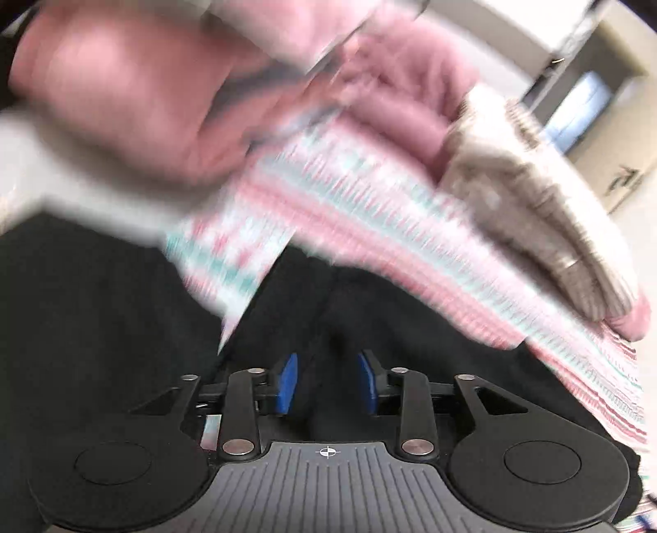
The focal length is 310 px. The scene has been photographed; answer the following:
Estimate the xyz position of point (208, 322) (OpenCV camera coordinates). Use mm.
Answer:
(-96, 31, 229)

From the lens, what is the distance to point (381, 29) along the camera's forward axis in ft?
1.90

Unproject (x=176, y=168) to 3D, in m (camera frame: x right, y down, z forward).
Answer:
(-0.157, -0.118, 0.272)

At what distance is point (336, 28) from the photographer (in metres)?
0.23

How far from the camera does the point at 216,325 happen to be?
0.23 meters

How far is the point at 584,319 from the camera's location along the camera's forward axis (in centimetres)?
57.1

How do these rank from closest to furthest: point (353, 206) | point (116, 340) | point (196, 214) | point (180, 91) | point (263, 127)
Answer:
point (116, 340) → point (180, 91) → point (196, 214) → point (263, 127) → point (353, 206)

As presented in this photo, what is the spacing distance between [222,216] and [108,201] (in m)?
0.14

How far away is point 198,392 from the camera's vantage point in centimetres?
8.4

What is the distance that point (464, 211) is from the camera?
53.2 centimetres

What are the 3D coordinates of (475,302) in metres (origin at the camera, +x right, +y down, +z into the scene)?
(0.213, 0.028, 0.410)

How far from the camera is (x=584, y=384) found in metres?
0.42

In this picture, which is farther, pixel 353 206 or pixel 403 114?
pixel 403 114

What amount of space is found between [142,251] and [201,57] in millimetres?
191

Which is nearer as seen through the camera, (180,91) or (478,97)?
(180,91)

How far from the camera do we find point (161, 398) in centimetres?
7.8

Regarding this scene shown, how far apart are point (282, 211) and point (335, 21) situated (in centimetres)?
23.1

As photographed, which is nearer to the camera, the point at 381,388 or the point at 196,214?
the point at 381,388

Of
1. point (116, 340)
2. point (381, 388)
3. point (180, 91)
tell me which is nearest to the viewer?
point (381, 388)

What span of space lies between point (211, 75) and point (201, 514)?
32.8 centimetres

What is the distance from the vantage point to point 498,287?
0.46 m

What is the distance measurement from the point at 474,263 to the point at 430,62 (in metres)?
0.53

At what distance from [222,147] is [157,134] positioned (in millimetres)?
84
